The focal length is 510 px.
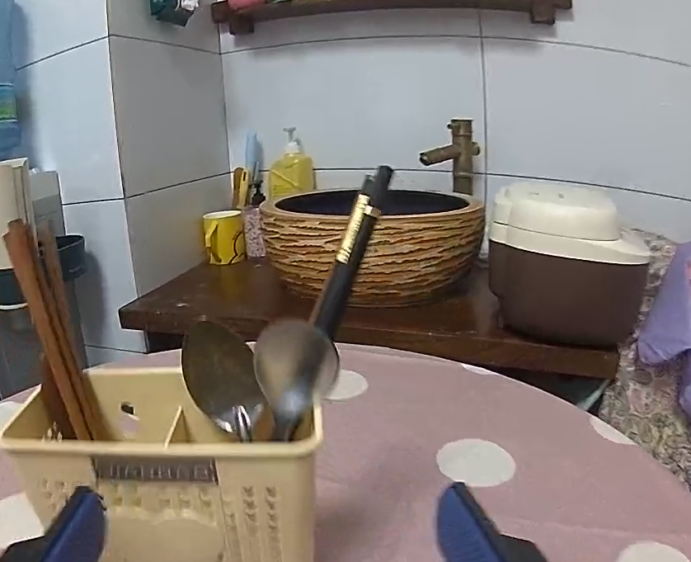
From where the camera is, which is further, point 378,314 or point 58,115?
point 58,115

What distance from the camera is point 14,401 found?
0.490m

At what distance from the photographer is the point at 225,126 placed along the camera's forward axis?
1.142 metres

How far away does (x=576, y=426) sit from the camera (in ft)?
1.475

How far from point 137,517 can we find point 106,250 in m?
0.773

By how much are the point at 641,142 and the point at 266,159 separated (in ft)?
2.765

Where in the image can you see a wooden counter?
(353, 325)

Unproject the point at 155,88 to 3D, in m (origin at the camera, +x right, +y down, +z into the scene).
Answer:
(-0.345, -0.378, 0.872)

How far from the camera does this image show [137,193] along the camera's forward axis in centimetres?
84.9

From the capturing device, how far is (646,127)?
0.912m

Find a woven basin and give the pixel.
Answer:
(379, 247)

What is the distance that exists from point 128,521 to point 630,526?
35.1 cm

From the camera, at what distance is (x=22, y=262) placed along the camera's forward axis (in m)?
0.210

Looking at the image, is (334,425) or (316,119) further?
(316,119)

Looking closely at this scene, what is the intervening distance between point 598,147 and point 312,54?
0.640m

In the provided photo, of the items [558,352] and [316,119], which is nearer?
[558,352]

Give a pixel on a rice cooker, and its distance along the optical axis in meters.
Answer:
(565, 269), 0.578 meters

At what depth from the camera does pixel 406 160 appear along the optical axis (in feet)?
3.530

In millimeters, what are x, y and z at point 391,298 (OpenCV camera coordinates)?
(67, 25, 746)

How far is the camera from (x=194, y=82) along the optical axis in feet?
3.285
